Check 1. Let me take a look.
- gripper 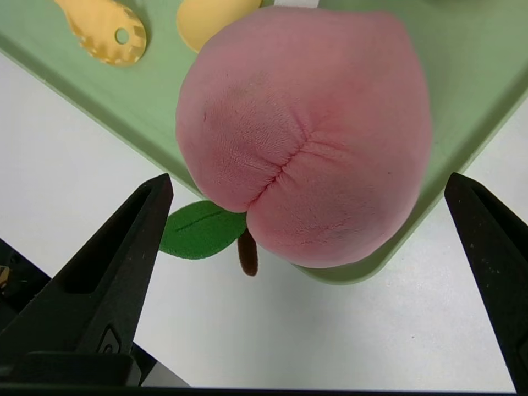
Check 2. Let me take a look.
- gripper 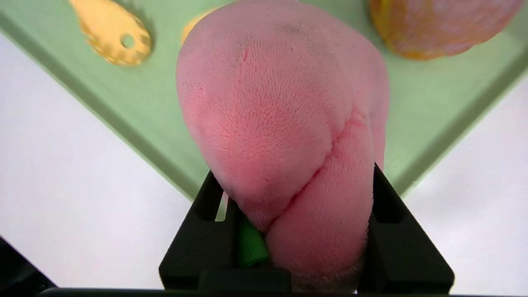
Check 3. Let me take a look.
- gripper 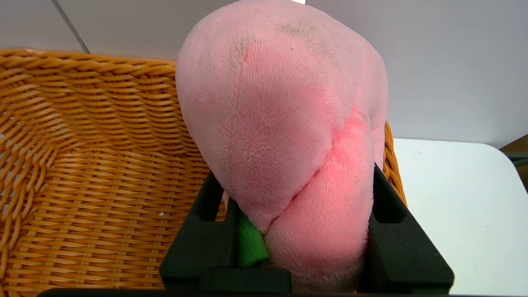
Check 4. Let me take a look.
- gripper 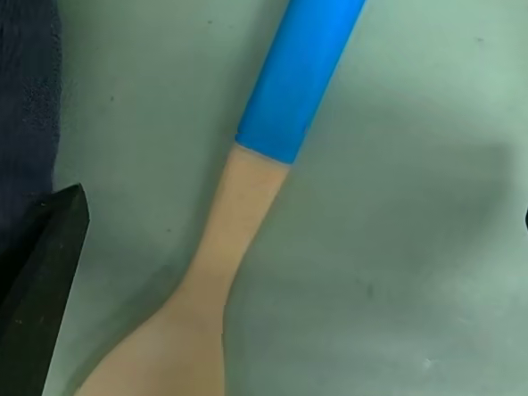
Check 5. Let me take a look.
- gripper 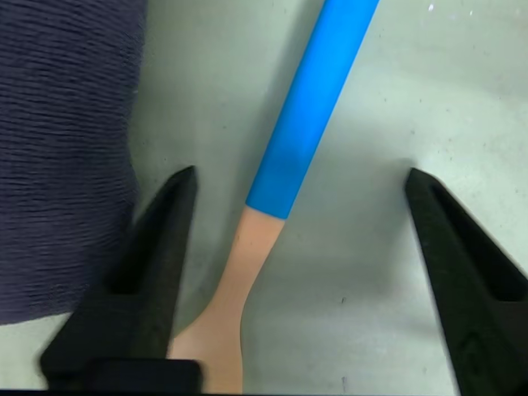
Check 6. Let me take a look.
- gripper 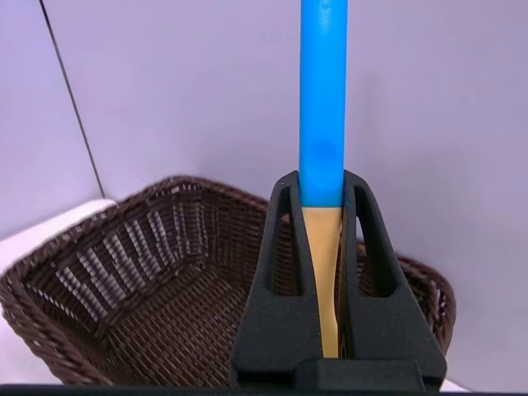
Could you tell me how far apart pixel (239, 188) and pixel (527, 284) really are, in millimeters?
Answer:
267 millimetres.
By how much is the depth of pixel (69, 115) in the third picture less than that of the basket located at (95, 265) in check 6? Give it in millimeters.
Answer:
154 millimetres.
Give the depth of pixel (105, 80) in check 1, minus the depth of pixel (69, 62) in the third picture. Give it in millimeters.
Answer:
66 millimetres.
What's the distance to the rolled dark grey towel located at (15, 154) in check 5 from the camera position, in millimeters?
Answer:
83 millimetres.
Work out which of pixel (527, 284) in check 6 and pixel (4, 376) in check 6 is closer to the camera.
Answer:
Pixel (527, 284) in check 6.
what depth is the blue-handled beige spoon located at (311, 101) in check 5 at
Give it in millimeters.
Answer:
104 millimetres.
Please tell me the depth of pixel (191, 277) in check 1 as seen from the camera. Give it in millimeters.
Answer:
253 millimetres.
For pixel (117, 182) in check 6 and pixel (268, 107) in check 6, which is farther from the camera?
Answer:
Pixel (117, 182) in check 6.
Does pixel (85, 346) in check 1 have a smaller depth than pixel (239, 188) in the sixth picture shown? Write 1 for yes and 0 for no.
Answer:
1
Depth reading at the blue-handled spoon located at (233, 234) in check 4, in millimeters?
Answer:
141 millimetres.
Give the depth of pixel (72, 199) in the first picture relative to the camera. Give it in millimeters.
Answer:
265 millimetres.
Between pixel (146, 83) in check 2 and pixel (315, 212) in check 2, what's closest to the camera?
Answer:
Pixel (315, 212) in check 2.
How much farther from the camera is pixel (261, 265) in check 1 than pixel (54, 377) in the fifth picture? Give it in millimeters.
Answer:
177 millimetres.
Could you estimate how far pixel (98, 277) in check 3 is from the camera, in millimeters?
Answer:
189 millimetres.
